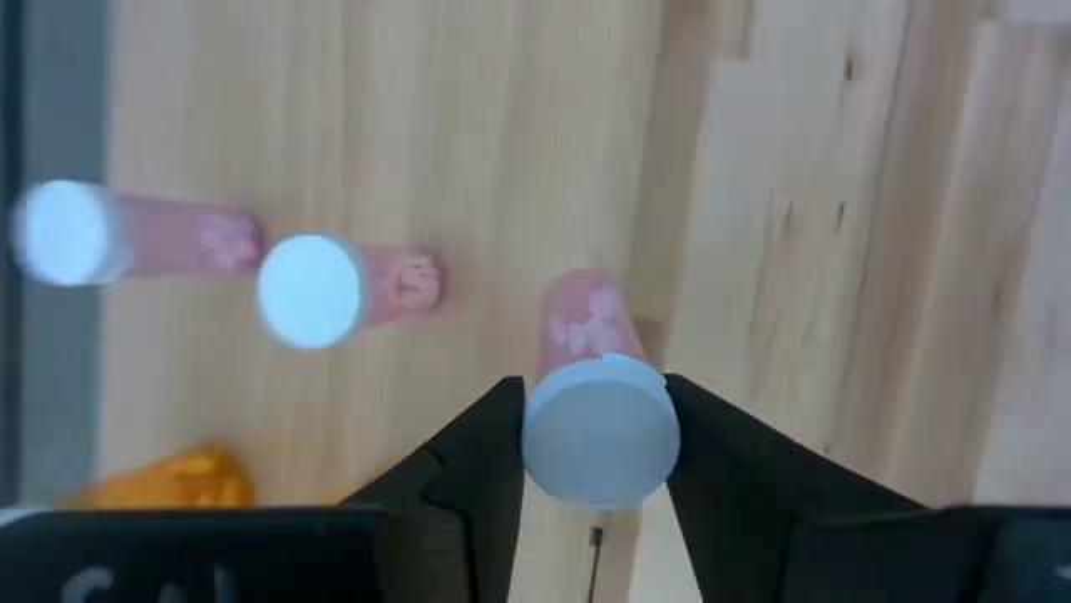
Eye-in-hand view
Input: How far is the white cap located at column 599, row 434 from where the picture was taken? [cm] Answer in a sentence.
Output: The depth of the white cap located at column 599, row 434 is 8.6 centimetres.
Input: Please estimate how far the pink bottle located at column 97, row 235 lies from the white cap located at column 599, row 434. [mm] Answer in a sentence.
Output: A string stretched from the pink bottle located at column 97, row 235 to the white cap located at column 599, row 434 would measure 133 millimetres.
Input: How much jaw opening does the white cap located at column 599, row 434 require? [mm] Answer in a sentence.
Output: Side to side, the width of the white cap located at column 599, row 434 is about 25 millimetres.
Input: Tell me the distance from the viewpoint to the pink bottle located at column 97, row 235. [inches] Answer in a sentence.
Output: Relative to the camera, the pink bottle located at column 97, row 235 sits at a depth of 5.2 inches.
